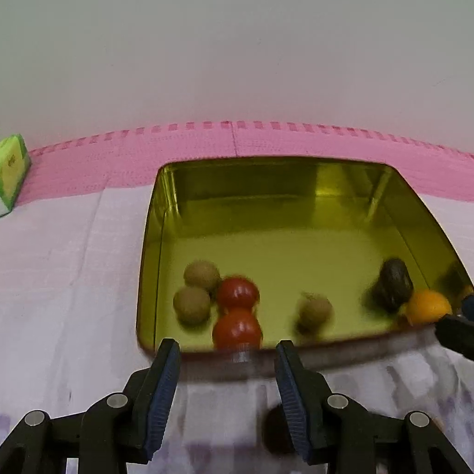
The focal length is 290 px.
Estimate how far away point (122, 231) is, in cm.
25.6
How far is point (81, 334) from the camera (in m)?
0.192
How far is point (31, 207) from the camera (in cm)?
28.7
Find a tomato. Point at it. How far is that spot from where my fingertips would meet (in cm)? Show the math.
Where the fingertips would meet: pixel (226, 349), depth ~ 13.1 cm
Tomato: pixel (238, 330), depth ~ 16.7 cm
Forward = object depth - fingertip depth = 16.7 - 13.1 = 3.6 cm
Right of the fingertips ~ 0.7 cm
Down from the fingertips ~ -0.2 cm
Straight-line distance = sqrt(forward**2 + right**2 + down**2) = sqrt(3.6**2 + 0.7**2 + (-0.2)**2) = 3.7 cm
